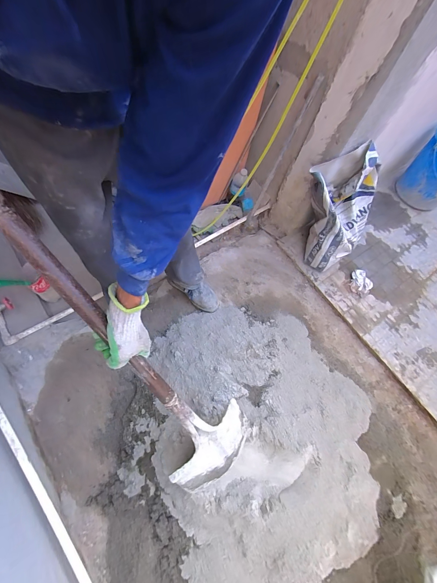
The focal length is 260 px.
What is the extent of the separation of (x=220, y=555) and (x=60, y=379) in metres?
0.775

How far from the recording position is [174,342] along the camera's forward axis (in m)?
1.023

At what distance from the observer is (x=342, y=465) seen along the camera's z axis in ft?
2.910

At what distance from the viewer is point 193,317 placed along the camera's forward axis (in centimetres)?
112.2

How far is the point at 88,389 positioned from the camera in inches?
38.65

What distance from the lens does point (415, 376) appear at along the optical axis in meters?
1.122

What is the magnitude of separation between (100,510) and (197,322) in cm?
68.9

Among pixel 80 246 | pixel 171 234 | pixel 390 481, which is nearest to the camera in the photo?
pixel 171 234

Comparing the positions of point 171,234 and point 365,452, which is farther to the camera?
point 365,452

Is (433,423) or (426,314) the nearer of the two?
(433,423)

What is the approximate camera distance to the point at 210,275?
124.6 cm

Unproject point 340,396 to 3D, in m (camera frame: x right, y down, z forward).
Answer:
(0.472, 0.408, 1.017)

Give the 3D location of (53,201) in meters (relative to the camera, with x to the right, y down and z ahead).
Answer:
(-0.355, -0.193, 0.563)

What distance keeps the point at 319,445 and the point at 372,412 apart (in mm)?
358

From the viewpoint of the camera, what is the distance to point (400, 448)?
1.016 metres

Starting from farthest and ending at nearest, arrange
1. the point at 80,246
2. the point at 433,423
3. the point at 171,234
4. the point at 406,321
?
the point at 406,321
the point at 433,423
the point at 80,246
the point at 171,234

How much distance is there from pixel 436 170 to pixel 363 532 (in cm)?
164.9

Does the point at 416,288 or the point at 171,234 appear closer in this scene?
the point at 171,234

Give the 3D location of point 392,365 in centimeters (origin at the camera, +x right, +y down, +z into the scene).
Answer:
(75.5, 31.9, 113.3)

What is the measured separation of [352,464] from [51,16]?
121.7 centimetres

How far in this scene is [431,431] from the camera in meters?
1.050

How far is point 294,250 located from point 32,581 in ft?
4.518

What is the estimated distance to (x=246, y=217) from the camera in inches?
53.34
